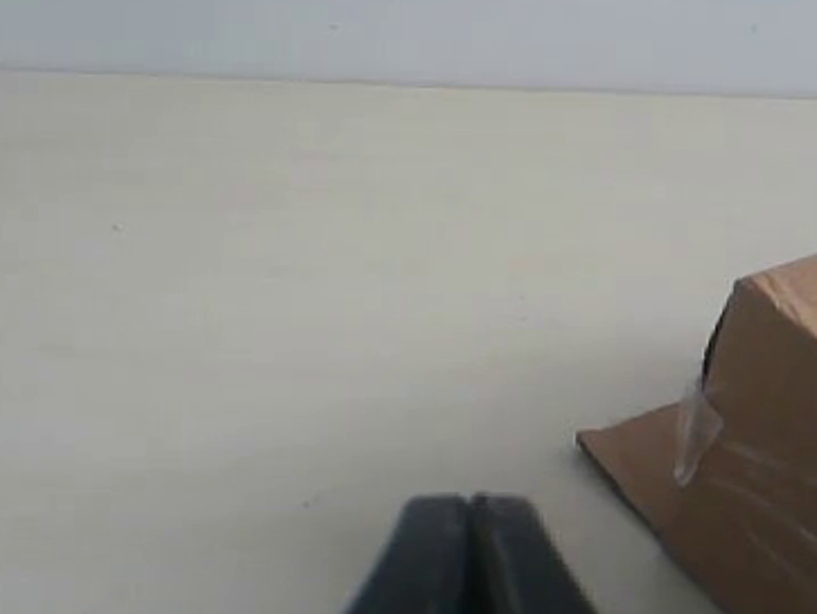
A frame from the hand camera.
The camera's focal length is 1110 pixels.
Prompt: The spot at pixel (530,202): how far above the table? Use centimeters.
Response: Approximately 0.0 centimetres.

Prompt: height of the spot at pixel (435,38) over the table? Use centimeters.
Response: Approximately 2.9 centimetres.

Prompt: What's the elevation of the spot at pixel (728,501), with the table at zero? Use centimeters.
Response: Approximately 4.1 centimetres.

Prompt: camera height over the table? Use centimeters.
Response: Approximately 27.2 centimetres.

